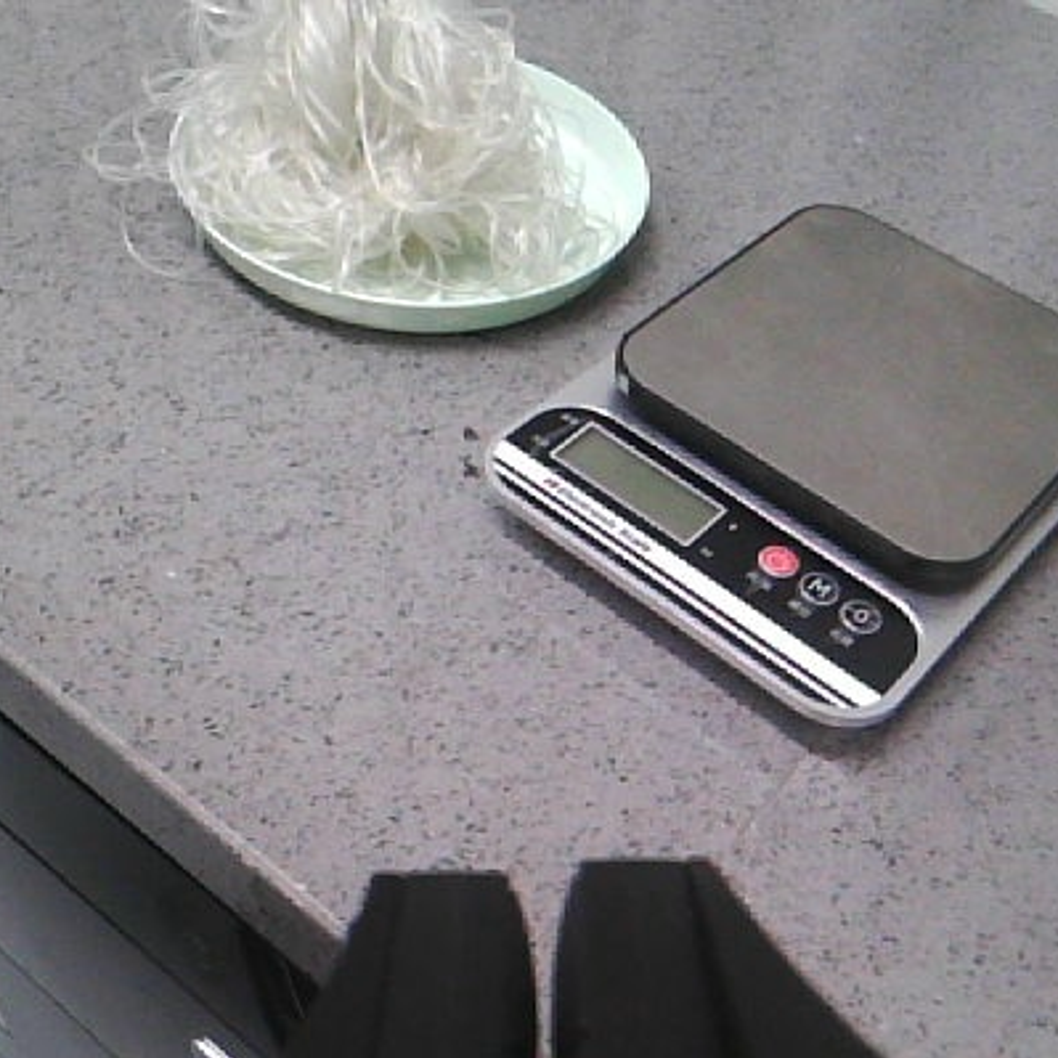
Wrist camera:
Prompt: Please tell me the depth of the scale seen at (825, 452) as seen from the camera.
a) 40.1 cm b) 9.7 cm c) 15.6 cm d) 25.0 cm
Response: a

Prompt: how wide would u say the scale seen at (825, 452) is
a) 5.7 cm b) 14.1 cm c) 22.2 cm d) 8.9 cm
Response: b

